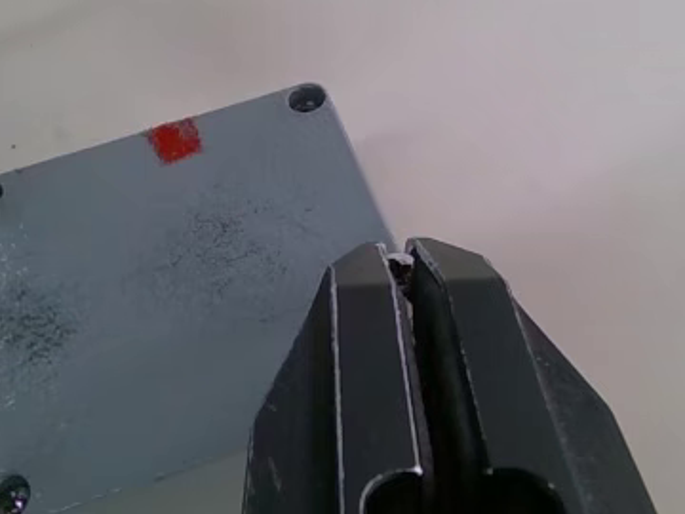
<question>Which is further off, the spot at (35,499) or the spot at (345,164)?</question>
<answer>spot at (345,164)</answer>
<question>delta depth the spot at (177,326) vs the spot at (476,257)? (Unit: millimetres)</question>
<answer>41</answer>
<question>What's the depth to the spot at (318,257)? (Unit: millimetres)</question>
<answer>133</answer>
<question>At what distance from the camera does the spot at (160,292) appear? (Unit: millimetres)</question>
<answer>131</answer>
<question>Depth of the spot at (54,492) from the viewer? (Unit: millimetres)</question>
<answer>112</answer>
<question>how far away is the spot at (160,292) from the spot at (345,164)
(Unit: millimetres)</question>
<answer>42</answer>
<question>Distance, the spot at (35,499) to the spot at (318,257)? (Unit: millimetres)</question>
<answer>59</answer>
